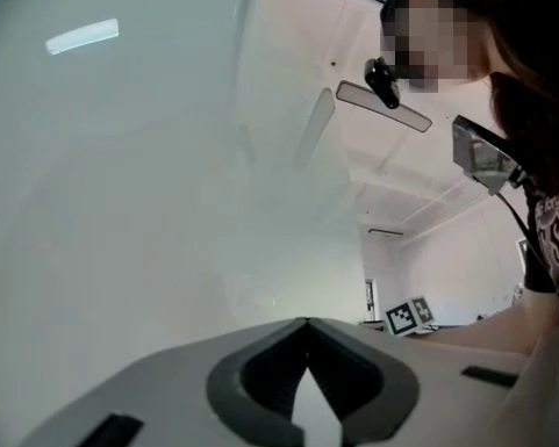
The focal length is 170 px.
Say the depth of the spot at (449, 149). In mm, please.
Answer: It's 2185 mm away.
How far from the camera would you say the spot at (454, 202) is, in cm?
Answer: It's about 307.6 cm away.
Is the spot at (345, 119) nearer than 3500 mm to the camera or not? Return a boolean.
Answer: true
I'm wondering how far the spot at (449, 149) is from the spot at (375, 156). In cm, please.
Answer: Estimated: 145.9 cm.
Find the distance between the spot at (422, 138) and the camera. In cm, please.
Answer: The camera is 220.7 cm from the spot at (422, 138).
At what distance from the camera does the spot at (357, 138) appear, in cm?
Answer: 255.5 cm, roughly.
